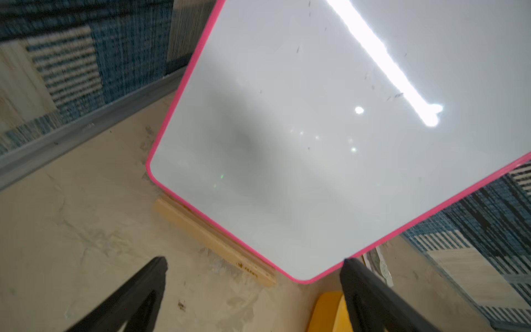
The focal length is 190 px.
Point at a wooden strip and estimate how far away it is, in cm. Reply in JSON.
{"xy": [213, 238], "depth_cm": 24.0}
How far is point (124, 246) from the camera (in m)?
0.239
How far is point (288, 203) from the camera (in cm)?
21.9
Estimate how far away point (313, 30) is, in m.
0.151
